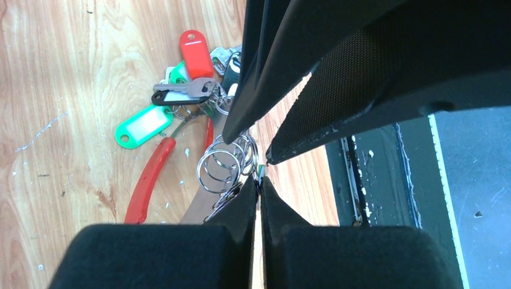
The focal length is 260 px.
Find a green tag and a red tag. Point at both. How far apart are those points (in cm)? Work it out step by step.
Green tag: pixel (151, 120), depth ≈ 21.5 cm
Red tag: pixel (194, 50), depth ≈ 22.5 cm
Gap in the image plane ≈ 7.0 cm
Depth gap = 22.5 − 21.5 = 1.0 cm
Distance = √(gap in the image plane² + depth gap²) = √(7.0² + 1.0²) = 7.1 cm
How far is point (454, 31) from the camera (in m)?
0.07
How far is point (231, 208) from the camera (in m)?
0.10
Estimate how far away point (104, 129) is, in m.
0.20
